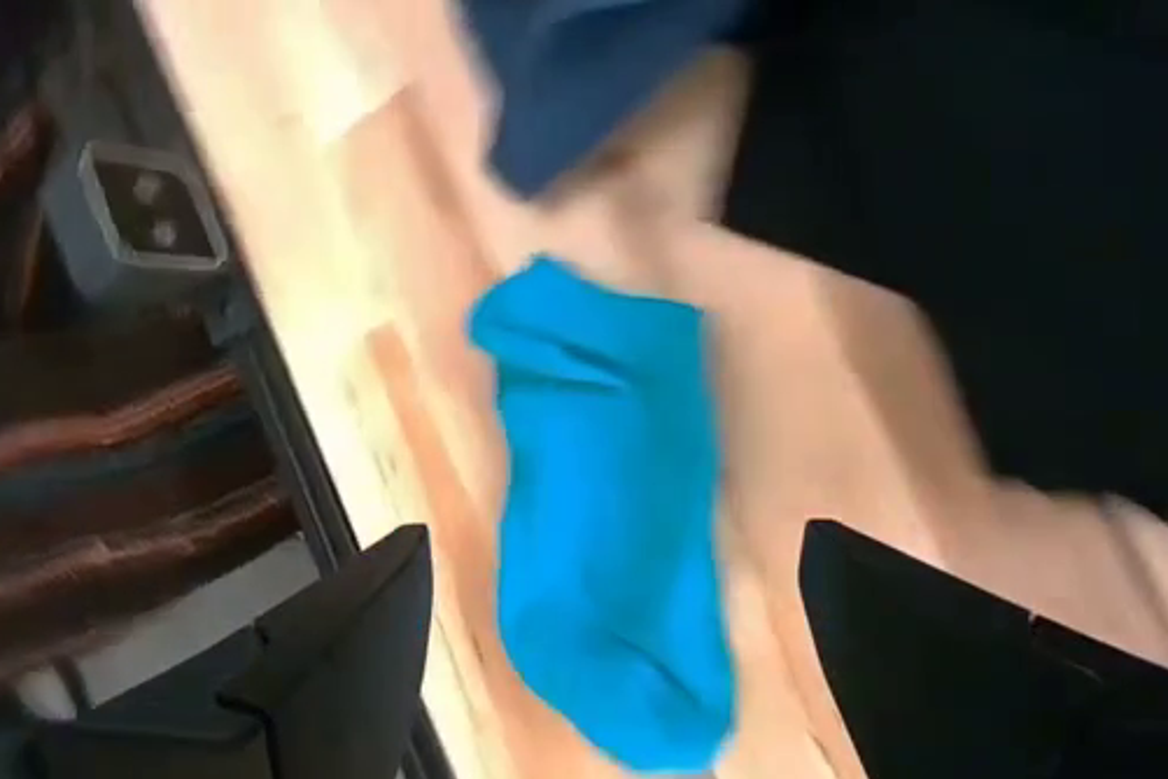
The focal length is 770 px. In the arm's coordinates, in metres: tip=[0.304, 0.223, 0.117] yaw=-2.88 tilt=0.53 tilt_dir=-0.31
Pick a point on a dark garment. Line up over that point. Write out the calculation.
Dark garment: pixel (1012, 152)
Where the gripper would land: (790, 459)
Error right in the picture ≈ 0.053 m
Error up in the picture ≈ 0.080 m
Picture right, in the arm's axes = (cos(yaw), sin(yaw)) = (cos(-2.88), sin(-2.88)) = (-0.966, -0.259)
Picture up, in the arm's axes = (-sin(yaw), cos(yaw)) = (0.259, -0.966)
Move = error right · picture right + error up · picture up = 0.053 · (-0.966, -0.259) + 0.080 · (0.259, -0.966) = (-0.030, -0.091) m
New position = tip + move = (0.304, 0.223) + (-0.030, -0.091) = (0.274, 0.132) m
Length of the move = √((-0.030)² + (-0.091)²) = 0.096 m
Lined up before moving (within 0.02 m)? 0.096 ≥ 0.02, so no
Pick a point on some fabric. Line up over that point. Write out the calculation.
Fabric: pixel (607, 584)
Where the gripper would land: (790, 459)
Error right in the picture ≈ -0.050 m
Error up in the picture ≈ -0.040 m
Picture right, in the arm's axes = (cos(yaw), sin(yaw)) = (cos(-2.88), sin(-2.88)) = (-0.966, -0.259)
Picture up, in the arm's axes = (-sin(yaw), cos(yaw)) = (0.259, -0.966)
Move = error right · picture right + error up · picture up = -0.050 · (-0.966, -0.259) + (-0.040) · (0.259, -0.966) = (0.038, 0.052) m
New position = tip + move = (0.304, 0.223) + (0.038, 0.052) = (0.342, 0.275) m
Length of the move = √(0.038² + 0.052²) = 0.064 m
Lined up before moving (within 0.02 m)? 0.064 ≥ 0.02, so no
